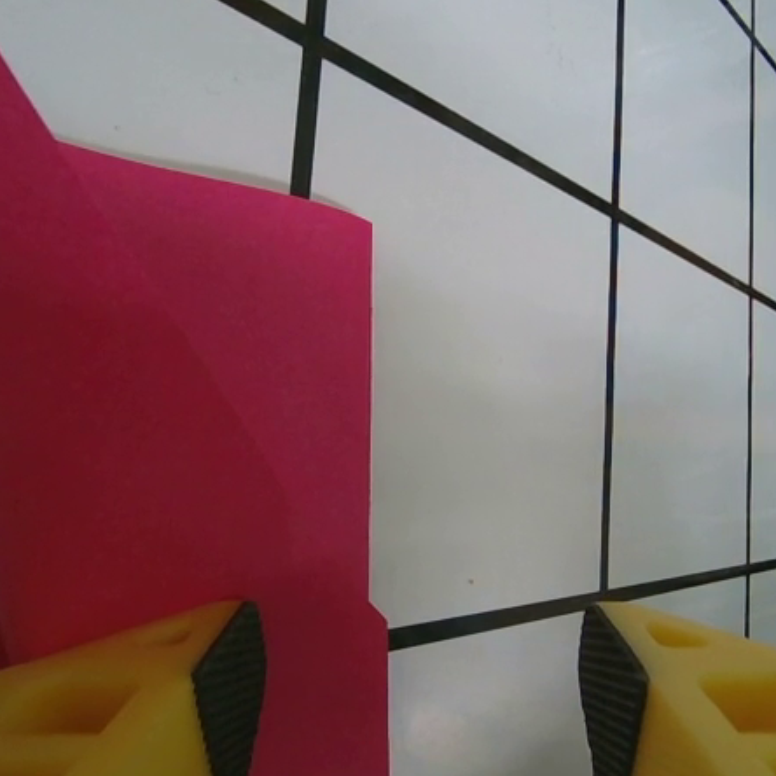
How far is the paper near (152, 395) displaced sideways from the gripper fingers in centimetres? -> 3.5 centimetres left
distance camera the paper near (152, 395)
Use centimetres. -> 9.0 centimetres
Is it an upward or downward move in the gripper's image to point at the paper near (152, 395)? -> up
